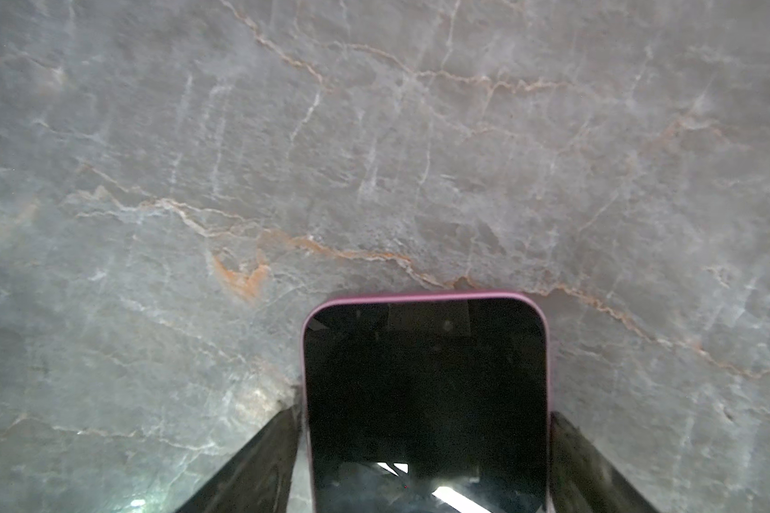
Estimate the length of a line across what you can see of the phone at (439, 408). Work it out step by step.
Physical span ≈ 7.3 cm
Opposite edges: (304, 408), (550, 408)
Span in the image = 550 - 304 = 246 px
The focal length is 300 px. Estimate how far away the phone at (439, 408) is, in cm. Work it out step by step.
Distance = focal length · physical span / span in the image = 300 · 7.3 / 246 = 8.9 cm
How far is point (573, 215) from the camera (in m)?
0.095
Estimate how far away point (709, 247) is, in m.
0.095
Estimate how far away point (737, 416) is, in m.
0.098
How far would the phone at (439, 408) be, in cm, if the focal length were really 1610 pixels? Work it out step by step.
Distance = focal length · physical span / span in the image = 1610 · 7.3 / 246 = 47.8 cm
